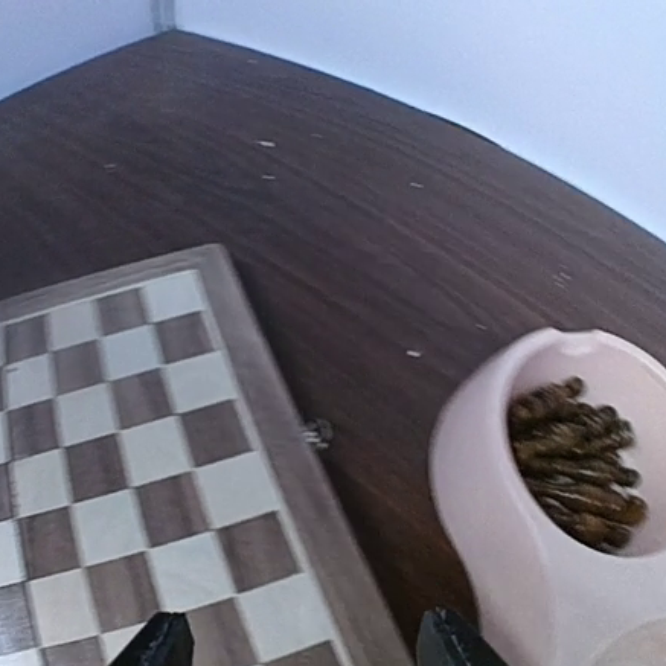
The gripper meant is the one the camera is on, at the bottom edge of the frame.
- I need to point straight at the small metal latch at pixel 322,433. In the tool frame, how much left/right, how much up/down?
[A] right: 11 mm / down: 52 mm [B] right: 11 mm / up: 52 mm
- A
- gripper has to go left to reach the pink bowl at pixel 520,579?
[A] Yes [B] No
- B
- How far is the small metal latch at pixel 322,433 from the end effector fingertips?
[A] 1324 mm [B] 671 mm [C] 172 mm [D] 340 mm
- C
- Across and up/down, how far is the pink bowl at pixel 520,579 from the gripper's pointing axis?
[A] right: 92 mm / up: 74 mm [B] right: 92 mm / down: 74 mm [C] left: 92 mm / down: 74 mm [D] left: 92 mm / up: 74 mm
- B
